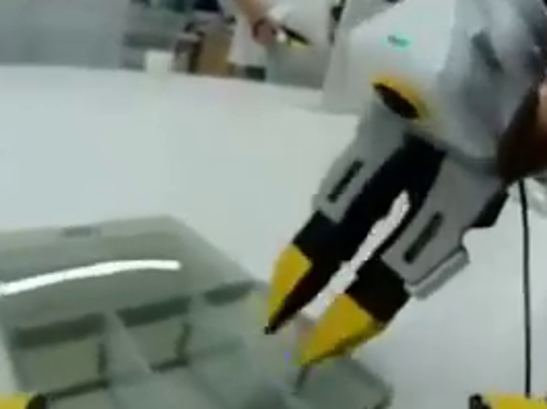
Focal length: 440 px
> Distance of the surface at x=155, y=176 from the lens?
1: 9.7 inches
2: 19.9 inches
2: 19.9 inches
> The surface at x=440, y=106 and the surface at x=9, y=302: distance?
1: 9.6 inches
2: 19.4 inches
1: 9.6 inches
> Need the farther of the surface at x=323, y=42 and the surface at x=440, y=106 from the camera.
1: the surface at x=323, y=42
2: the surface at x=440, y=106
1: the surface at x=323, y=42
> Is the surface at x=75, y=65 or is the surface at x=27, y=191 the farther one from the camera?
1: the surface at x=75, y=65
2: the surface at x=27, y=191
1: the surface at x=75, y=65
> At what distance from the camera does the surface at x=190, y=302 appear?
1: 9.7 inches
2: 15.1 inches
1: 9.7 inches
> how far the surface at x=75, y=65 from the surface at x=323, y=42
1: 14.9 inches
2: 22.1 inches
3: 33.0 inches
3: 33.0 inches
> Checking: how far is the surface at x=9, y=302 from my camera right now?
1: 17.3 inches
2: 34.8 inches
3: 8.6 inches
3: 8.6 inches
